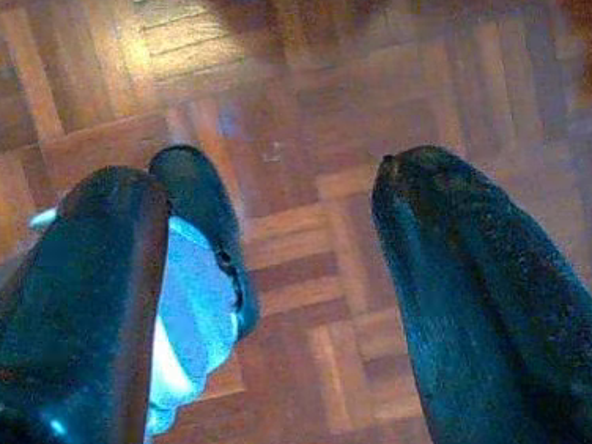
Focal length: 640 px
Depth of point column 504, row 296 from the viewer? Don't use digits.

six centimetres

Depth of point column 270, row 164 from the viewer? Don't use digits.

sixty-two centimetres

Depth of point column 356, row 282 from the viewer? Don't use digits.

sixty-four centimetres

Depth of point column 353, row 435 from the viewer? Don't use digits.

sixty-six centimetres

Depth of point column 561, row 221 from the viewer? Don't use digits.

sixty-four centimetres

